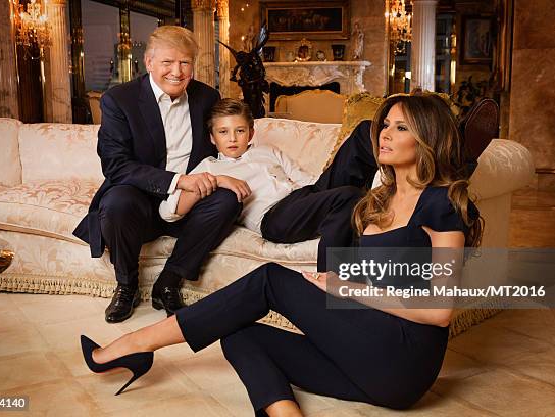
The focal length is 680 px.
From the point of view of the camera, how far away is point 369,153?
2611 mm

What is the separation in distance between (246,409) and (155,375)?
15.9 inches

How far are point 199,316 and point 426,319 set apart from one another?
60cm

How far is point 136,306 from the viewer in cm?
310

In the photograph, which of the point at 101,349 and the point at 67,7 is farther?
the point at 67,7

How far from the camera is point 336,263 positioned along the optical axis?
91.5 inches

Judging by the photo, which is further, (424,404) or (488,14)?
(488,14)

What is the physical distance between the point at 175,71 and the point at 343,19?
30.8ft

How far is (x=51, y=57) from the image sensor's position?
888cm

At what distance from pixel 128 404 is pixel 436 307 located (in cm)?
96

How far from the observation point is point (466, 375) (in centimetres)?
226

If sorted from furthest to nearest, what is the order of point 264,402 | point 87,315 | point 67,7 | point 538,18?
point 67,7, point 538,18, point 87,315, point 264,402

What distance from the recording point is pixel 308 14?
11.9 meters

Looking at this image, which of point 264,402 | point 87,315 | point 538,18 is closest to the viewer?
point 264,402

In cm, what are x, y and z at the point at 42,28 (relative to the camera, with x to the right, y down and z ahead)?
(-296, -227, 857)

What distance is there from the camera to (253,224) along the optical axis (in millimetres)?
2923

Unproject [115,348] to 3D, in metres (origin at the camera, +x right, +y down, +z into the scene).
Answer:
(-0.48, 0.41, 2.01)

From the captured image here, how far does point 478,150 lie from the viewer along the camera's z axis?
2416 mm

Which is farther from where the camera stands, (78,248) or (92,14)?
(92,14)

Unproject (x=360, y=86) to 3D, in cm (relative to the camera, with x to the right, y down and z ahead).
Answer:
(143, -210, 1178)

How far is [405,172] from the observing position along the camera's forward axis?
1.92m

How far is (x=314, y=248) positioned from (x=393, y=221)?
0.80m

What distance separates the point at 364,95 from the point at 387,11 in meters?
8.97
